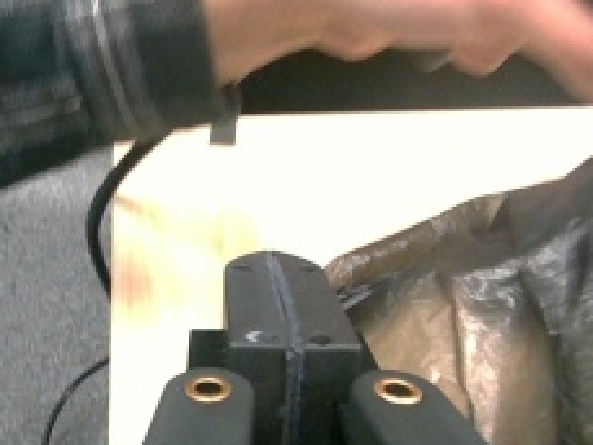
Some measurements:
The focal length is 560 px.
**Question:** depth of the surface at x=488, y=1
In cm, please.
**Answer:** Around 20.3 cm.

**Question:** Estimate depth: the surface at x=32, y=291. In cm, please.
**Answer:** 111.8 cm, roughly.

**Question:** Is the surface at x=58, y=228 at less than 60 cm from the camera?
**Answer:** No.

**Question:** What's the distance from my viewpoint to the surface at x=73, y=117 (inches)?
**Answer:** Maybe 8.8 in.

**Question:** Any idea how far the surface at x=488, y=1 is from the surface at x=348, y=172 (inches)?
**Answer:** 9.2 in or so.

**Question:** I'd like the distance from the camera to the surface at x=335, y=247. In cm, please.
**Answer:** Approximately 37.6 cm.

